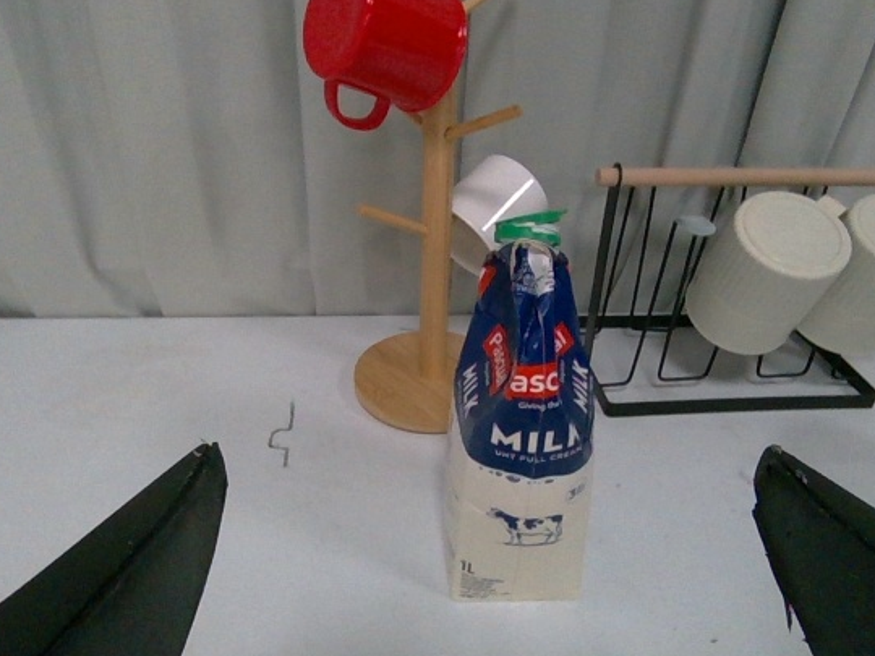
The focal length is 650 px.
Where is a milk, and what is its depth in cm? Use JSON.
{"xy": [525, 434], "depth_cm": 28.0}
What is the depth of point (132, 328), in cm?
60.7
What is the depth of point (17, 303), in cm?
60.6
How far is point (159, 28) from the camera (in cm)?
45.0
